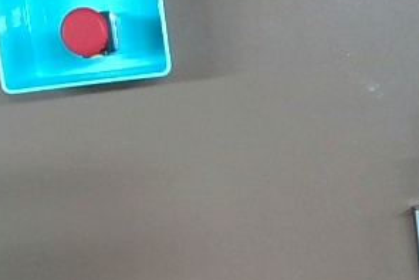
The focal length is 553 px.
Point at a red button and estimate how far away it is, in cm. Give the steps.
Position in the image: (83, 31)
Endpoints: (87, 7), (87, 57)
Size in pixels = 57 - 7 = 50 px
Physical size ≈ 3.9 cm
Distance from the camera = focal length × physical size / size in pixels = 553 × 3.9 / 50 = 43.1 cm
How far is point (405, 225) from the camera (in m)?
0.542
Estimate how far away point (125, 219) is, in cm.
54.8
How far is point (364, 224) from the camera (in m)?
0.543
